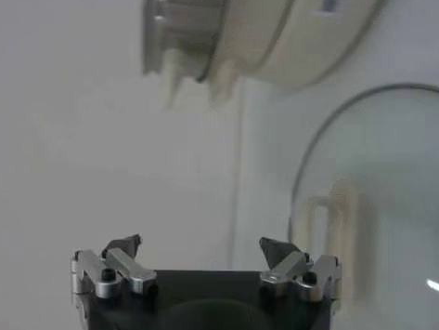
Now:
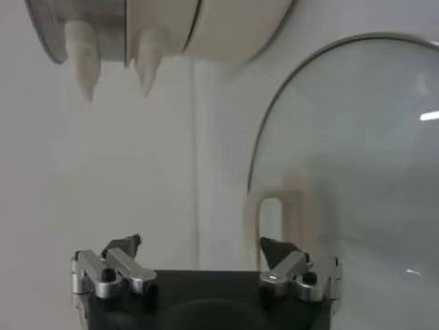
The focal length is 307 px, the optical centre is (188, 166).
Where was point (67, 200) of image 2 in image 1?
[119, 194]
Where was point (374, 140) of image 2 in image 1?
[417, 165]
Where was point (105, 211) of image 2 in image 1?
[151, 207]
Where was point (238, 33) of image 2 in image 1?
[302, 64]
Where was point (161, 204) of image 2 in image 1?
[202, 205]
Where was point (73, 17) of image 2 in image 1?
[173, 45]
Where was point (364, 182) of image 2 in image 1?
[405, 199]
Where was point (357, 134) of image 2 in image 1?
[402, 158]
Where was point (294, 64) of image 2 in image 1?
[348, 94]
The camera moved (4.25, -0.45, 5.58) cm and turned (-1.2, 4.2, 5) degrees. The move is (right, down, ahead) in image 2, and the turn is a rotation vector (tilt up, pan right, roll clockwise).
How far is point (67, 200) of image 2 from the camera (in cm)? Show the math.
Match in image 1: (119, 194)
Lens distortion: small
Corrected for the turn = (119, 194) rotated by (1.2, -4.2, -5) degrees = (98, 195)
Shift in x = 98 - 67 = 31 px
Pixels from centre = 98 - 188 = -90 px
Depth = (focal length * move right - pixels from centre * move ahead) / shift = (307 * 4.25 - (-90) * 5.58) / 31 = (1304.75 - (-502.2)) / 31 = 1806.95 / 31 = 58.3 cm
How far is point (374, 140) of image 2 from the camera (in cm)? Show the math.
Match in image 1: (417, 165)
Lens distortion: small
Corrected for the turn = (417, 165) rotated by (1.2, -4.2, -5) degrees = (383, 141)
Shift in x = 383 - 374 = 9 px, too small to triangulate
Depth by eye: about 20.3 cm
